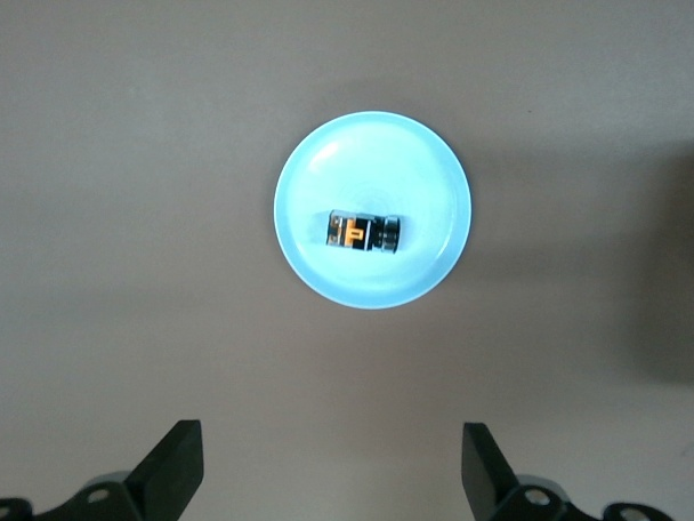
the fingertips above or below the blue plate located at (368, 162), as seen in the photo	Below.
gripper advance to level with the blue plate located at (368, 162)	26.7 centimetres.
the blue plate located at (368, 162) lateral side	Right.
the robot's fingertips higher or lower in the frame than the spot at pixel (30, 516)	Higher.
